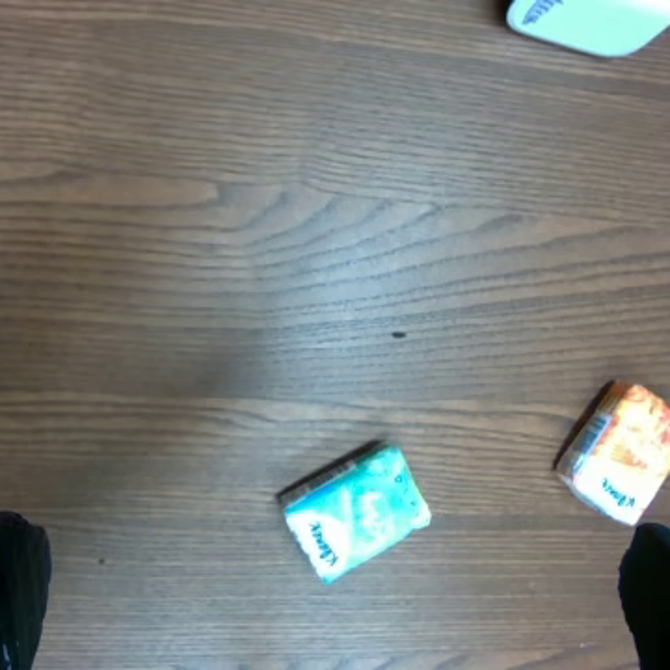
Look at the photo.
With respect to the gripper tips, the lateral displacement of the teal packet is fifteen millimetres right.
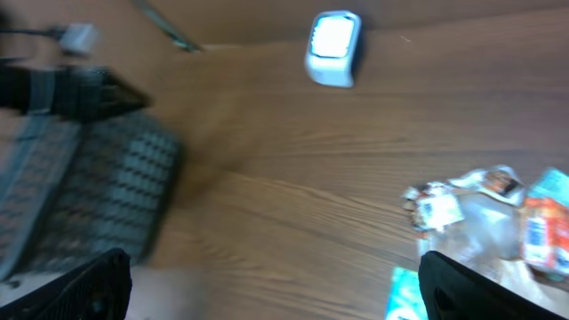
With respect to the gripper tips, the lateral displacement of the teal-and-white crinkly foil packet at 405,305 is one hundred sixty-five millimetres right.
